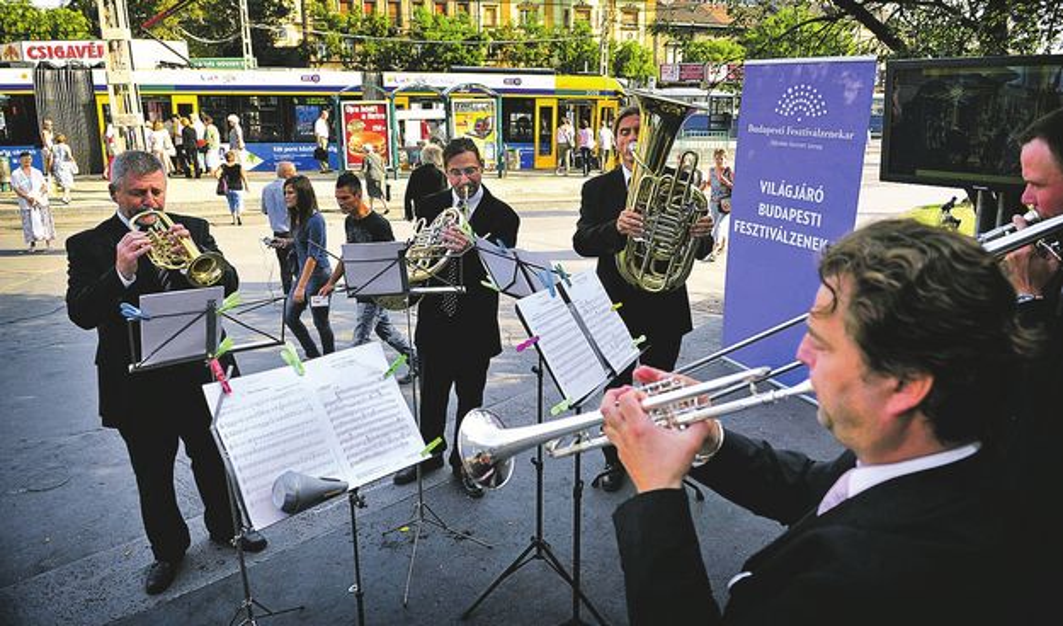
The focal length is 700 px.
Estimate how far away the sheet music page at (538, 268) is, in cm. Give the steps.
Edges: (514, 250), (554, 288)
Actual span ≈ 27.8 cm
Span in pixels = √((554 − 514)² + (288 − 250)²) = 55 px
Depth = focal length × actual span / span in pixels = 700 × 27.8 / 55 = 353.8 cm
